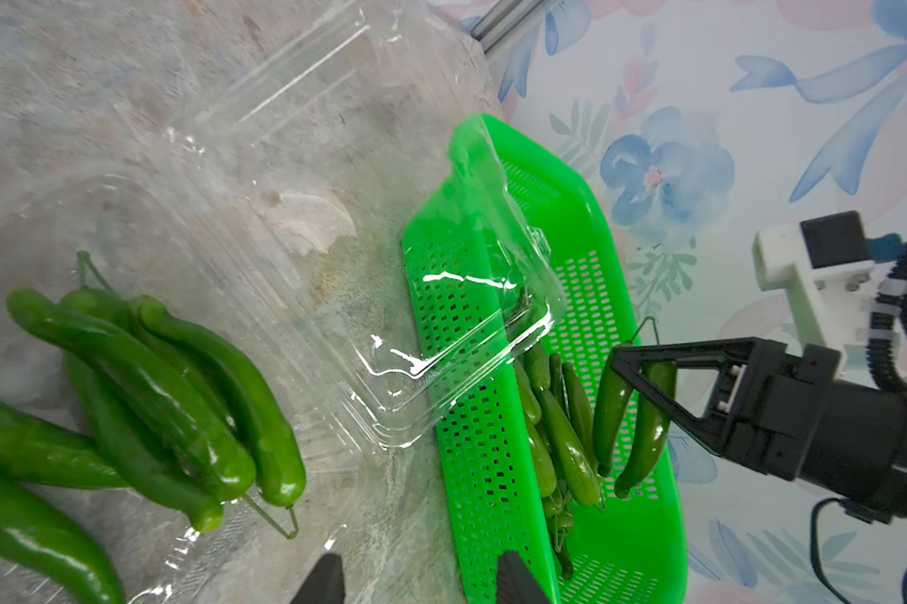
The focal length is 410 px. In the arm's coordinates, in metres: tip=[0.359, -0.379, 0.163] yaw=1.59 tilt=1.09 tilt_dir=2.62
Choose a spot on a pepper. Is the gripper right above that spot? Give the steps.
Pepper: at (162, 397)
Spot straight below the gripper: (205, 543)
Gap right in the image ≈ -0.041 m
Gap up in the image ≈ 0.050 m
Image right, in the arm's axes = (cos(yaw), sin(yaw)) = (cos(1.59), sin(1.59)) = (-0.019, 1.000)
Image up, in the arm's axes = (-sin(yaw), cos(yaw)) = (-1.000, -0.019)
Move = gap right * image right + gap up * image up = -0.041 * (-0.019, 1.000) + 0.050 * (-1.000, -0.019) = (-0.049, -0.042) m
Target = tip + move = (0.359, -0.379) + (-0.049, -0.042) = (0.310, -0.421) m
Length of the move = sqrt((-0.049)^2 + (-0.042)^2) = 0.065 m
Lined up (within 0.02 m)? 0.065 >= 0.02, so no
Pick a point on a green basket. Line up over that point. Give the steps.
Green basket: at (621, 598)
Spot straight below the gripper: (205, 543)
Gap right in the image ≈ 0.319 m
Gap up in the image ≈ -0.050 m
Image right, in the arm's axes = (cos(yaw), sin(yaw)) = (cos(1.59), sin(1.59)) = (-0.019, 1.000)
Image up, in the arm's axes = (-sin(yaw), cos(yaw)) = (-1.000, -0.019)
Move = gap right * image right + gap up * image up = 0.319 * (-0.019, 1.000) + (-0.050) * (-1.000, -0.019) = (0.044, 0.320) m
Target = tip + move = (0.359, -0.379) + (0.044, 0.320) = (0.403, -0.059) m
Length of the move = sqrt(0.044^2 + 0.320^2) = 0.323 m
Already lined up (within 0.02 m)? 0.323 >= 0.02, so no
